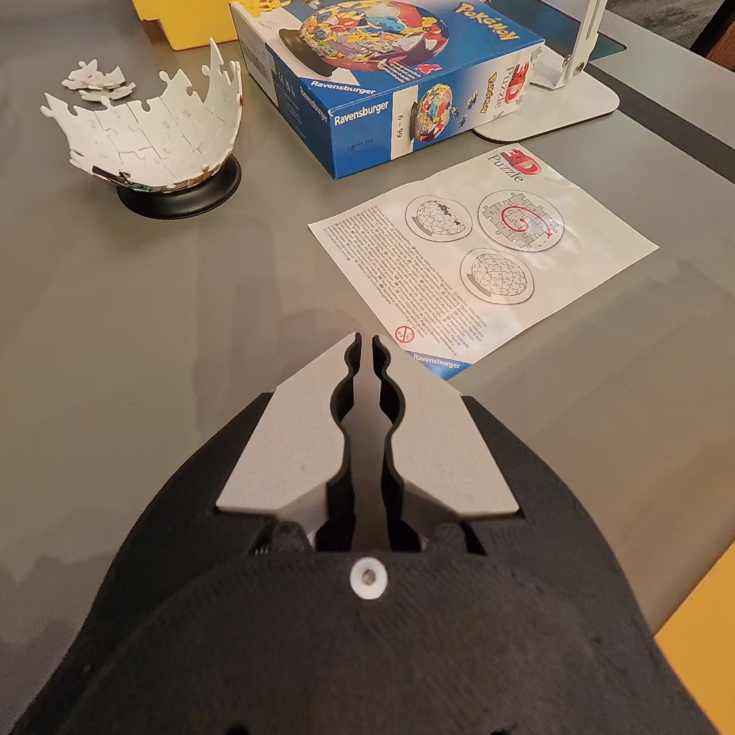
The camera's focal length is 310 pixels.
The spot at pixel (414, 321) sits 0.194 meters from the camera.
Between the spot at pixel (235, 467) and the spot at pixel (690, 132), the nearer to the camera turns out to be the spot at pixel (235, 467).
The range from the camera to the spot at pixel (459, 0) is 0.270 meters.
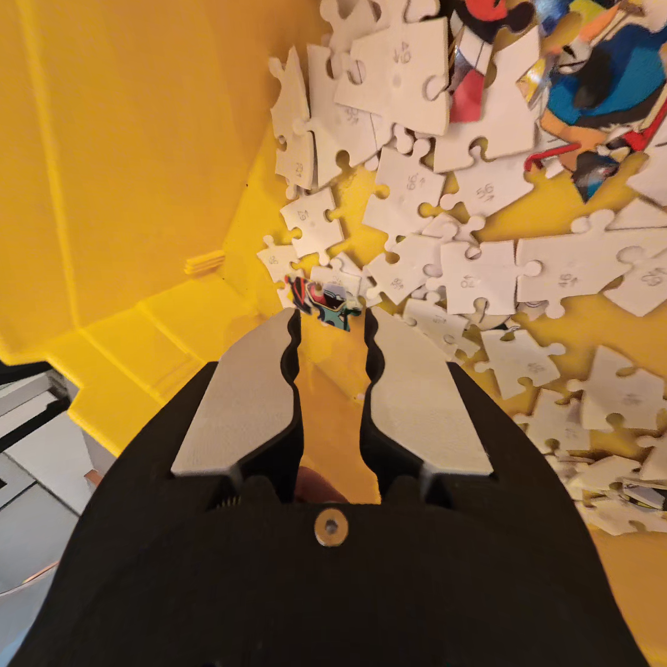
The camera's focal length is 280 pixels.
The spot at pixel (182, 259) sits 0.146 meters from the camera.
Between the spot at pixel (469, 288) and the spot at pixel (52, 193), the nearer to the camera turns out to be the spot at pixel (52, 193).
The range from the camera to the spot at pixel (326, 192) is 0.118 meters.
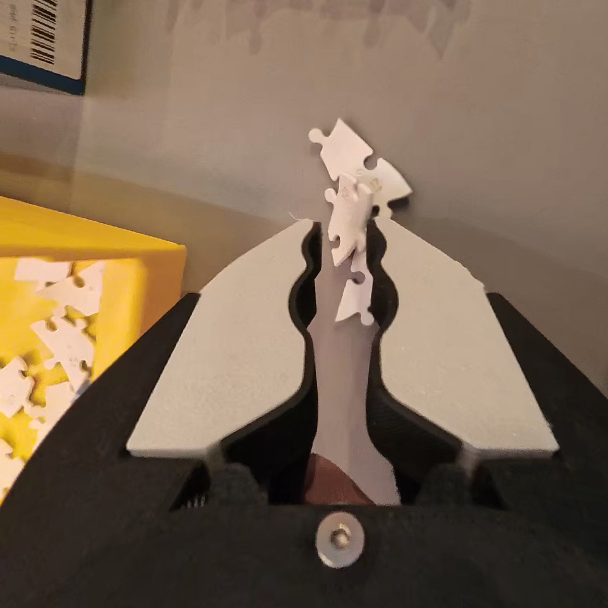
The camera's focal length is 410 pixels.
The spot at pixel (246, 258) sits 0.107 meters from the camera.
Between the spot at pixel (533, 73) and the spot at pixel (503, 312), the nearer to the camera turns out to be the spot at pixel (503, 312).
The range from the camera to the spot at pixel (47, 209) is 0.201 meters.
